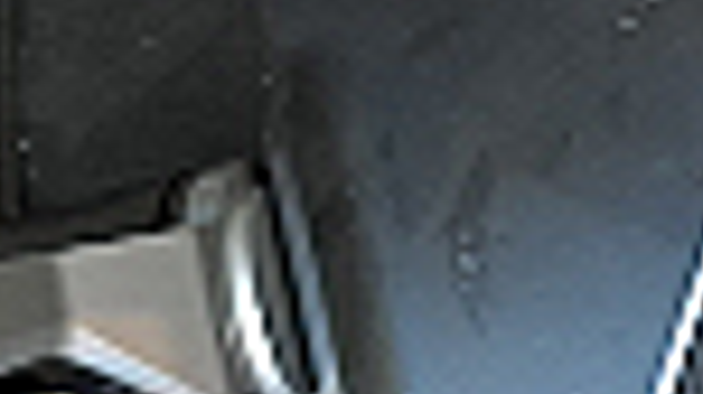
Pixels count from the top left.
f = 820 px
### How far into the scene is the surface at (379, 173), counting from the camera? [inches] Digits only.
16.2

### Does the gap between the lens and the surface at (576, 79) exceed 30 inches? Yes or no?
no

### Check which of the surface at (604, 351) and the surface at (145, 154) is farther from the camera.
surface at (145, 154)

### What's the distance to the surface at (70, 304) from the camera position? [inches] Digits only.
10.2

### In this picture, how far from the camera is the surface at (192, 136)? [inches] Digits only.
18.3

